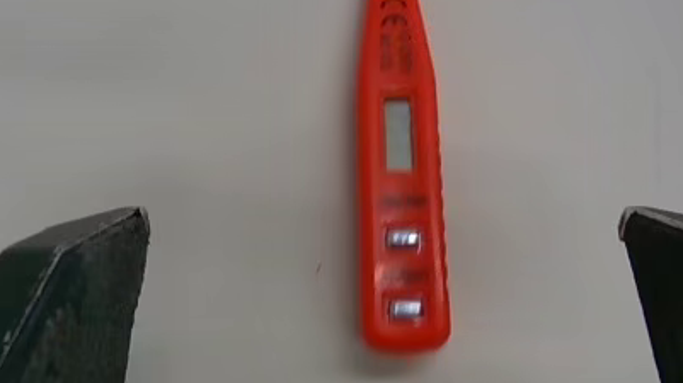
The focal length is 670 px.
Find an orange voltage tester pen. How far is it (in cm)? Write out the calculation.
Pixel: (404, 249)
Edge pixels: (358, 111), (436, 107)
Apparent size = √((436 − 358)² + (111 − 107)²) = 78 px
Physical size ≈ 1.7 cm
Distance = focal length × physical size / apparent size = 670 × 1.7 / 78 = 14.6 cm
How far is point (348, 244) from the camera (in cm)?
14.1
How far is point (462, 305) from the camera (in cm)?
13.7
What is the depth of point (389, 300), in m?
0.135
